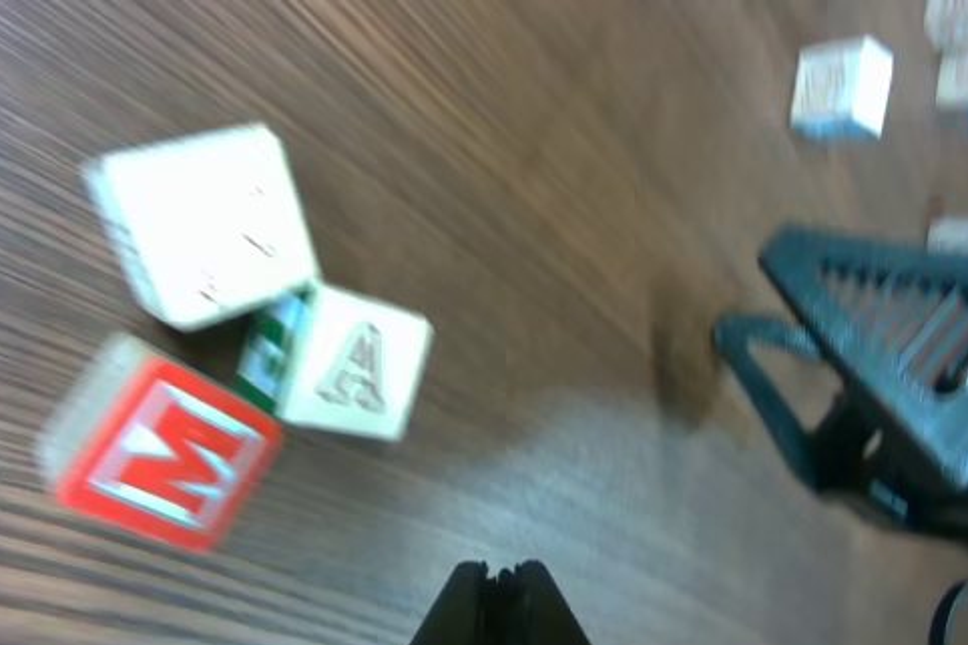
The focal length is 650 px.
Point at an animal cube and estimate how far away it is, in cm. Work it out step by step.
Pixel: (338, 344)
Edges: (251, 336), (416, 386)
Size in pixels = √((416 − 251)² + (386 − 336)²) = 172 px
Actual size ≈ 3.9 cm
Depth = focal length × actual size / size in pixels = 650 × 3.9 / 172 = 14.7 cm
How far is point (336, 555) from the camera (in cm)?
18.2
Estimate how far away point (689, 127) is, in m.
0.245
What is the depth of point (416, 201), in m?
0.177
